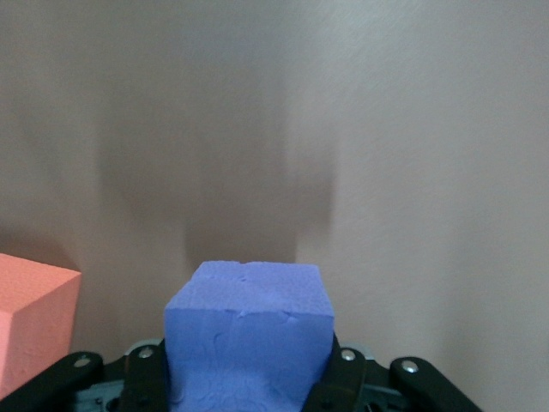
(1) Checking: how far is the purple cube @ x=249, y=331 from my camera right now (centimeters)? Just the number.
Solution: 11.1
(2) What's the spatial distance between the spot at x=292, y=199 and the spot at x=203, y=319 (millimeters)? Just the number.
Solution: 112
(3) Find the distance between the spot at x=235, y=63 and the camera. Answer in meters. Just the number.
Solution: 0.198
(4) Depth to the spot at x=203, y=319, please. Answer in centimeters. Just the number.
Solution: 11.0
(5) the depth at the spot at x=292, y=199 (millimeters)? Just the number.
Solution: 208
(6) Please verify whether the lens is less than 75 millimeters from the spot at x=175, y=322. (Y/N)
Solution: N
